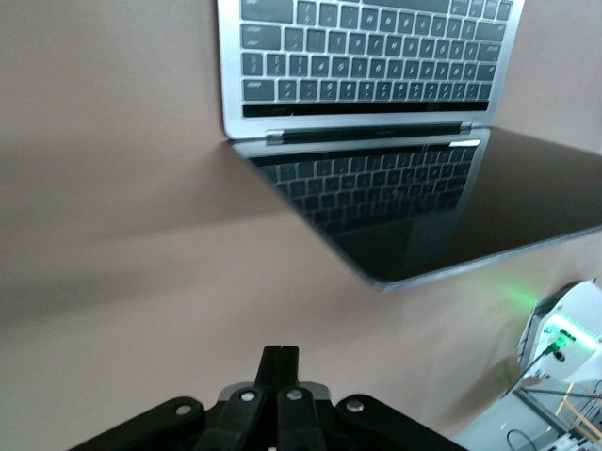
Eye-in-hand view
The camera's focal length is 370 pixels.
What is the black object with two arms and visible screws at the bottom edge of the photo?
It is the gripper that the camera is mounted with.
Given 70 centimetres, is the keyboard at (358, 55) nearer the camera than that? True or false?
True.
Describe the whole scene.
An open silver laptop with a dark screen appears upside down in the view, resting on a plain surface. A black gripper reaches in from the bottom edge. At the lower right there is a white device with a glowing green light and a cable plugged in, next to some other wires.
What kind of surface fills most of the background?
It is a plain, smooth, pinkish-beige surface that looks like a tabletop.
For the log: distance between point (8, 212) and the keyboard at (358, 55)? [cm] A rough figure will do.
29
